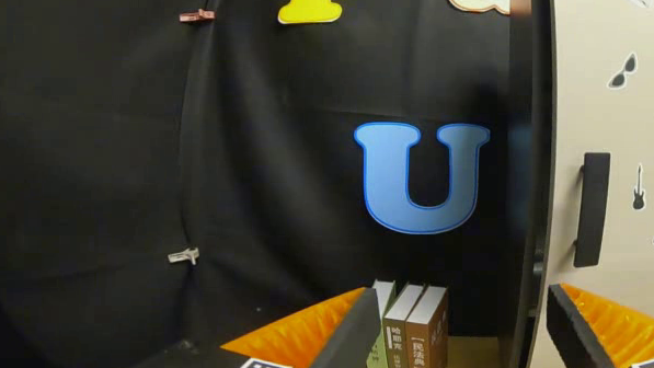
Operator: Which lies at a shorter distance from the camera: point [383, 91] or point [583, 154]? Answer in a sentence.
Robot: Between point [383, 91] and point [583, 154], the one closer to the camera is point [583, 154].
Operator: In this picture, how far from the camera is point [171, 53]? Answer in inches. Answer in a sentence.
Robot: The camera depth at point [171, 53] is 31.4 in.
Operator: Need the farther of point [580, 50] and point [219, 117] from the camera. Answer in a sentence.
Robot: Looking at point [580, 50] and point [219, 117], the one further back is point [219, 117].
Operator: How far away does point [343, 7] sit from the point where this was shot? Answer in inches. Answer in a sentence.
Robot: Relative to the camera, point [343, 7] sits at a depth of 32.5 in.
